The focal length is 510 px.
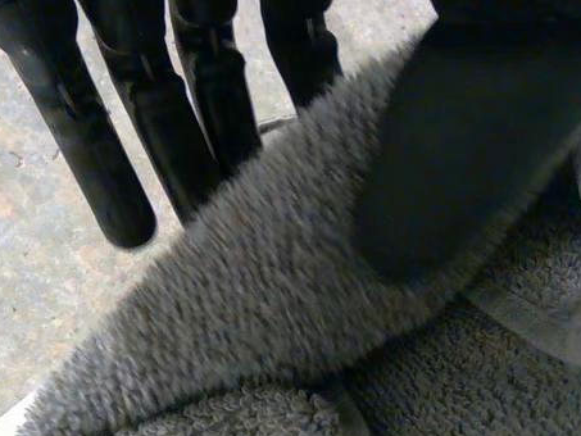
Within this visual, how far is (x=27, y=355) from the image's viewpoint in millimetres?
438

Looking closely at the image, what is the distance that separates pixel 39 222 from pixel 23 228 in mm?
14

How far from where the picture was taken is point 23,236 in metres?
0.435

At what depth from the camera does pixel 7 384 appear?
0.432 m

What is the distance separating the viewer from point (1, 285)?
430 mm

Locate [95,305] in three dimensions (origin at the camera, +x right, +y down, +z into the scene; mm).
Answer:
(-180, 81, 456)

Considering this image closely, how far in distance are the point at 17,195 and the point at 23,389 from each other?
17.3 cm

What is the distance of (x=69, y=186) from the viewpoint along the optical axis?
447 millimetres

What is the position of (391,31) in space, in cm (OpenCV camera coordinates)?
(10.7, -19.7, 54.7)

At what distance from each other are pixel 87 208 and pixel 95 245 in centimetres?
3.4

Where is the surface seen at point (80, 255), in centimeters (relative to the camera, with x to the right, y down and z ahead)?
(-19.1, 3.5, 45.1)

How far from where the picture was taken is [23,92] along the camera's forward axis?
433 mm

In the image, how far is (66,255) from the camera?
0.447 m

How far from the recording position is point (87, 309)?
17.88 inches

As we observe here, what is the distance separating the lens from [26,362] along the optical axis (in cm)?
43.8

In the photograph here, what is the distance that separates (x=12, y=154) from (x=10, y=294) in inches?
4.80

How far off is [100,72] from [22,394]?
29.7cm
